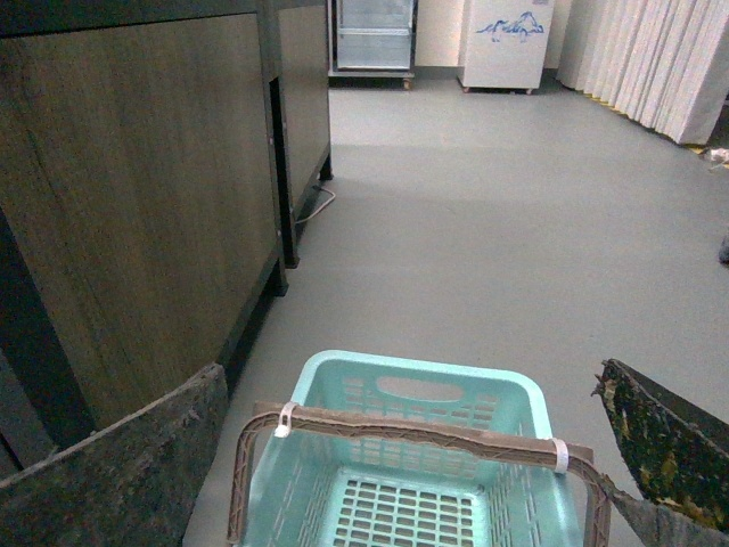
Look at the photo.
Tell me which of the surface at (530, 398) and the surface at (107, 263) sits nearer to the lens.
It looks like the surface at (107, 263) is nearer.

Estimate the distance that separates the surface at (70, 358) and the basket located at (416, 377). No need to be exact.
It comes to 37 cm.

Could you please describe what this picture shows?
A light teal plastic basket with a brown strip across it sits between two dark, rough-looking gripper jaws, in a room with a grey floor, wood-toned panels on the left and white furnishings at the back.

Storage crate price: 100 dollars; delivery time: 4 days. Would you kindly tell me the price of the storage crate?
100 dollars.

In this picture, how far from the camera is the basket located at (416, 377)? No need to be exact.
Maybe 57 cm.

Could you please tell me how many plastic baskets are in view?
Just one.

